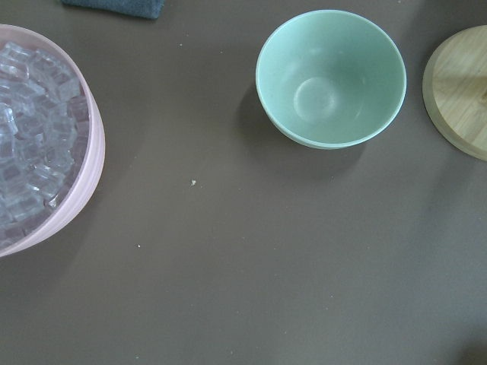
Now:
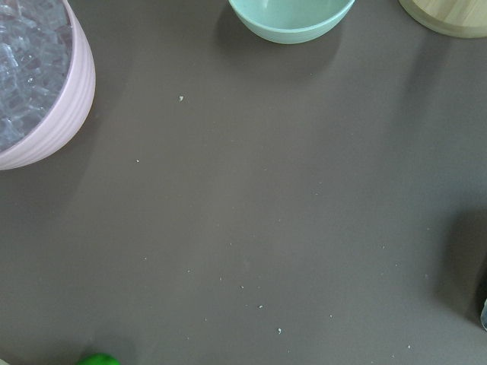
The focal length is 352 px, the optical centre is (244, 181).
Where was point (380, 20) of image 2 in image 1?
[408, 129]
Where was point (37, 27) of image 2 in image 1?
[45, 94]
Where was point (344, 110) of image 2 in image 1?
[362, 221]
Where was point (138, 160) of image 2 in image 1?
[139, 246]
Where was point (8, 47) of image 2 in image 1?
[9, 111]
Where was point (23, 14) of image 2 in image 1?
[30, 77]
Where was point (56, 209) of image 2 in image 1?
[42, 290]
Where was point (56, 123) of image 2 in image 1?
[59, 220]
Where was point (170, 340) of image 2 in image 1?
out of view
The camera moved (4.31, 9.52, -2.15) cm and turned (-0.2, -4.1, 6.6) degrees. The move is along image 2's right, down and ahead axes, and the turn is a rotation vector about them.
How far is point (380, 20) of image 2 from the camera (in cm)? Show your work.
Same point in image 1: (408, 129)
Lens distortion: small
With the camera's turn undone = (408, 129) rotated by (0.2, 4.1, -6.6) degrees = (432, 105)
Parallax in y = 105 - 20 = 85 px
Pixels from centre = 105 - 181 = -76 px
Depth = (focal length × move down - pixels from centre × move ahead) / parallax = (352 × 9.52 - (-76) × (-2.15)) / 85 = (3351.04 - 163.4) / 85 = 3187.64 / 85 = 37.5 cm
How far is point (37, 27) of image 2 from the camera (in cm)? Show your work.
Same point in image 1: (45, 94)
Lens distortion: small
With the camera's turn undone = (45, 94) rotated by (0.2, 4.1, -6.6) degrees = (69, 117)
Parallax in y = 117 - 27 = 90 px
Pixels from centre = 117 - 181 = -64 px
Depth = (focal length × move down - pixels from centre × move ahead) / parallax = (352 × 9.52 - (-64) × (-2.15)) / 90 = (3351.04 - 137.6) / 90 = 3213.44 / 90 = 35.7 cm
